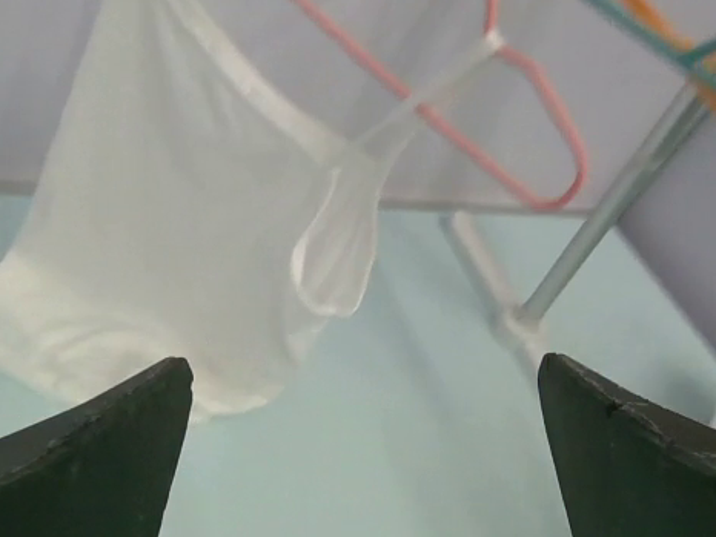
Which object has the greater depth, the spot at pixel [679, 66] or the spot at pixel [308, 372]?
=> The spot at pixel [308, 372].
Which object has the greater depth, the spot at pixel [234, 504] or the spot at pixel [427, 484]?
=> The spot at pixel [427, 484].
Which object has the greater depth, the spot at pixel [627, 158] or the spot at pixel [457, 511]?
=> The spot at pixel [627, 158].
